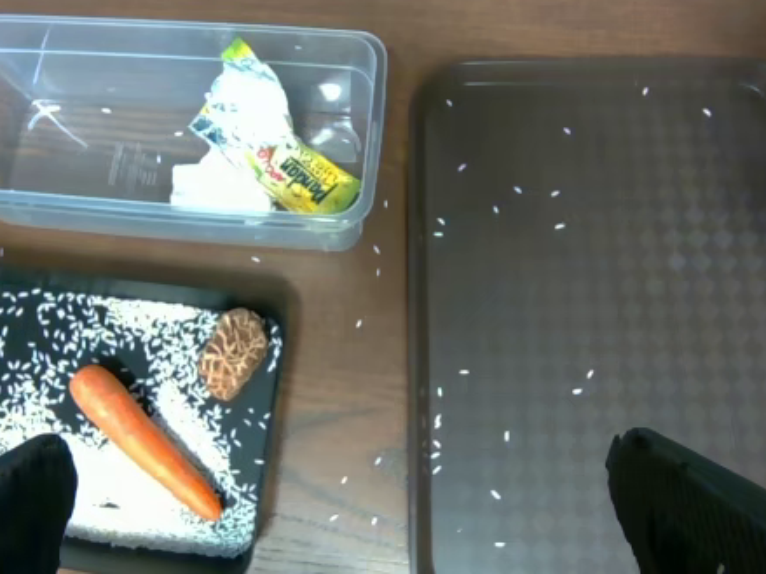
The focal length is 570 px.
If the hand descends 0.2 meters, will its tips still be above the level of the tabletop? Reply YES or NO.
YES
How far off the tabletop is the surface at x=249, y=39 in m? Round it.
0.09 meters
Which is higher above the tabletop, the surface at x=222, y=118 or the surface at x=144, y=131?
The surface at x=222, y=118
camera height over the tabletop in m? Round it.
0.41 meters
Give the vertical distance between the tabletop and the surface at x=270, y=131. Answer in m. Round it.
0.04 meters
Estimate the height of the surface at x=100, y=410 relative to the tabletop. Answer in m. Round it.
0.03 meters
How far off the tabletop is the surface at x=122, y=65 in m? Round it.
0.05 meters
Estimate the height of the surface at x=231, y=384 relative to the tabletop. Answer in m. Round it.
0.02 meters
